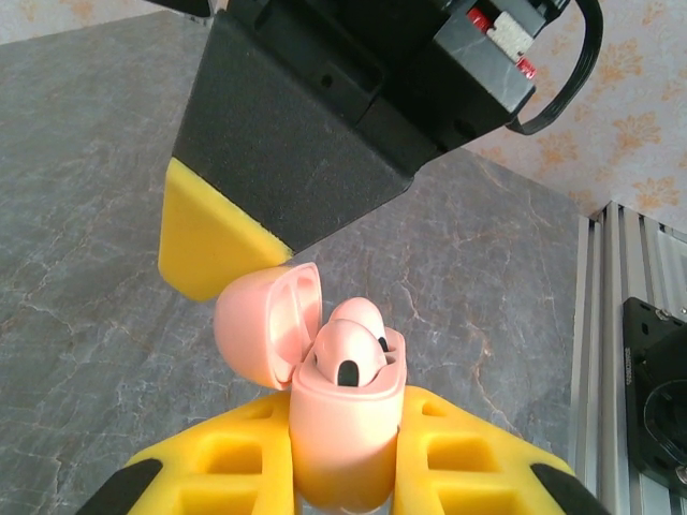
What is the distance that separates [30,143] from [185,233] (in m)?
0.393

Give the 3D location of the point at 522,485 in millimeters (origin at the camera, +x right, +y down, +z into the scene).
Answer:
(25, 30, 56)

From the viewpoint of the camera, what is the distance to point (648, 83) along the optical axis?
1.685 ft

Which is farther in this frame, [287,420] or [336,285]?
[336,285]

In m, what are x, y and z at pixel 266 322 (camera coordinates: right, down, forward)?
(-0.012, 0.011, 0.070)

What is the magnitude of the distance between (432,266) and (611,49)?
1.219 ft

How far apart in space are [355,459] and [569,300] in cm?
42.9

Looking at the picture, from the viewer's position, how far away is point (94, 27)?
578mm

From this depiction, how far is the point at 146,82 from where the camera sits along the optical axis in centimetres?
51.4

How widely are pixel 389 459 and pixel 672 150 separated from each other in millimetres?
658

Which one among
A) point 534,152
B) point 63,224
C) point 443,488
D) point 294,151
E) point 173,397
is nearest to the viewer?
point 443,488

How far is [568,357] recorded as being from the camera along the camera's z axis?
373 millimetres

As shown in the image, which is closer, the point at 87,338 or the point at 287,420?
the point at 287,420

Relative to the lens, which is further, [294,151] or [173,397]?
[173,397]

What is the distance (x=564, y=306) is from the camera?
42.0 cm

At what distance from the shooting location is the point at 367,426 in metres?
0.067

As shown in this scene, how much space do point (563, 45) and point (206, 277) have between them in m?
0.594

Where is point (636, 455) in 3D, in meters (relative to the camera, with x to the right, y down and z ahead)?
(0.225, 0.149, 0.316)

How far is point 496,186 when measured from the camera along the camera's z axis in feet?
1.811

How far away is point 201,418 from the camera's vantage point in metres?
0.260

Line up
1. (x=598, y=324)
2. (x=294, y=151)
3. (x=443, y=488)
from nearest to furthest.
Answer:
1. (x=443, y=488)
2. (x=294, y=151)
3. (x=598, y=324)

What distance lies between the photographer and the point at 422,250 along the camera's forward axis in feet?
1.391

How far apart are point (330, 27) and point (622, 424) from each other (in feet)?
1.255
